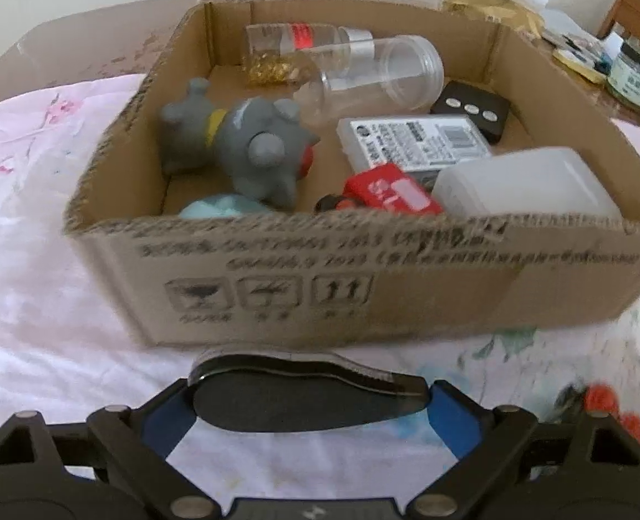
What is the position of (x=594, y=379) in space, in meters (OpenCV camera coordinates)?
(0.141, 0.058, 0.171)

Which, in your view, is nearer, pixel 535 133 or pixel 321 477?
pixel 321 477

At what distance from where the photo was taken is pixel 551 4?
41.21 inches

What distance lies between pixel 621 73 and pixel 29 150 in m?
0.63

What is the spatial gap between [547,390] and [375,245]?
0.396 feet

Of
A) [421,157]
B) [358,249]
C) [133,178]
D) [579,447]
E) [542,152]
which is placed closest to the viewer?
[579,447]

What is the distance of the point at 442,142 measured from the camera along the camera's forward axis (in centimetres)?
22.2

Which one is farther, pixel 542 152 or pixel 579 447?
pixel 542 152

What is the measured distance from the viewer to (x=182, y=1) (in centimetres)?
45.9

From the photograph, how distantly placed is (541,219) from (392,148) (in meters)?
0.11

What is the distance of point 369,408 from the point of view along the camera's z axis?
0.13 metres

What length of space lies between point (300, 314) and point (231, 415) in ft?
0.14

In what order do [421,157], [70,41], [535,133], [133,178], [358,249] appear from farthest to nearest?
[70,41] → [535,133] → [421,157] → [133,178] → [358,249]

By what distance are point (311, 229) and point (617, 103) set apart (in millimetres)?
515

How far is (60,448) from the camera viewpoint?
0.249 feet

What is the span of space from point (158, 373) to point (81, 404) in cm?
3.8

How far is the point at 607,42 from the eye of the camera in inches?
38.15

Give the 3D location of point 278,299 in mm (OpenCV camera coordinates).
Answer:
(-14, 13, 140)

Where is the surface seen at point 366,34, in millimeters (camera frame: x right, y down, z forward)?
(34, -166, 270)

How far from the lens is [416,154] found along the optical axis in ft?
0.70

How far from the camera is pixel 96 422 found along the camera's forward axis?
8.1cm

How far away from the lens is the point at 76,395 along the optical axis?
14.7 cm
